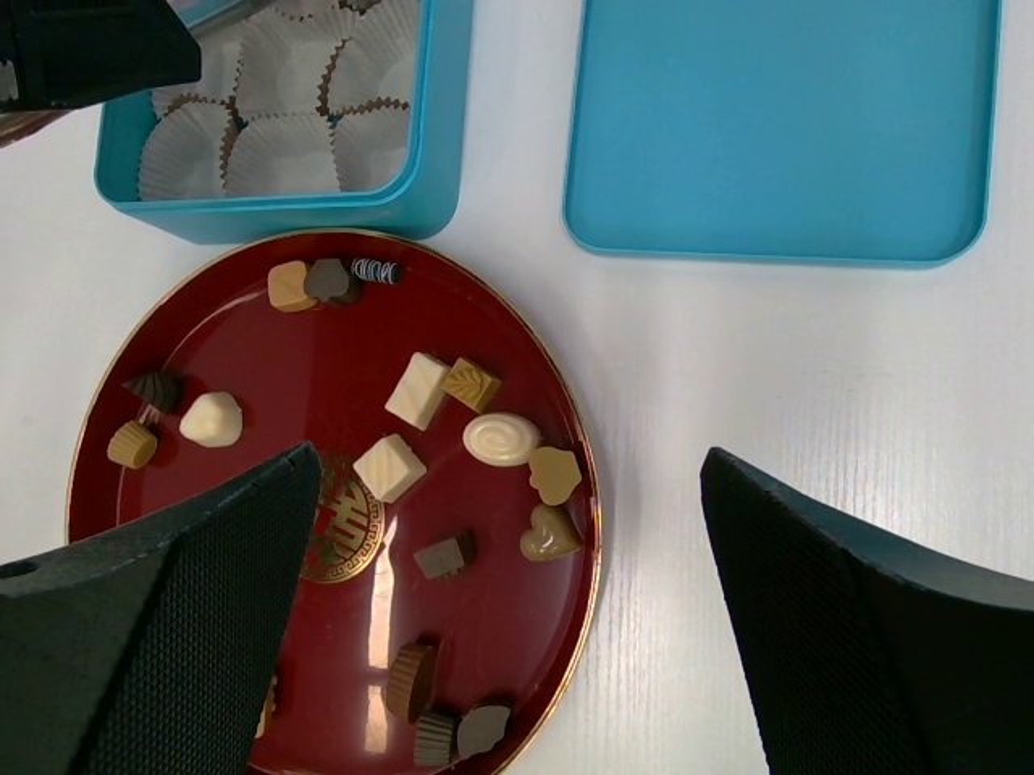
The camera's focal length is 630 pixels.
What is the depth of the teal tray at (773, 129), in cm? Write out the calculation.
True size ≈ 19.2 cm
Opposite edges: (573, 116), (991, 135)
Apparent size = √((991 − 573)² + (135 − 116)²) = 418 px
Distance from the camera = focal length × true size ÷ apparent size = 630 × 19.2 ÷ 418 = 28.9 cm
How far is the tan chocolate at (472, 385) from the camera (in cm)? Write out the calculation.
True size ≈ 2.5 cm
Opposite edges: (449, 371), (492, 398)
Apparent size = √((492 − 449)² + (398 − 371)²) = 51 px
Distance from the camera = focal length × true size ÷ apparent size = 630 × 2.5 ÷ 51 = 30.9 cm
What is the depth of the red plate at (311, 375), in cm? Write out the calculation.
True size ≈ 29.6 cm
Opposite edges: (180, 287), (538, 727)
Apparent size = √((538 − 180)² + (727 − 287)²) = 567 px
Distance from the camera = focal length × true size ÷ apparent size = 630 × 29.6 ÷ 567 = 32.9 cm
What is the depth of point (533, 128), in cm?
33.5
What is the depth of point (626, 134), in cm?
32.2
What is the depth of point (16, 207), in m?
0.425
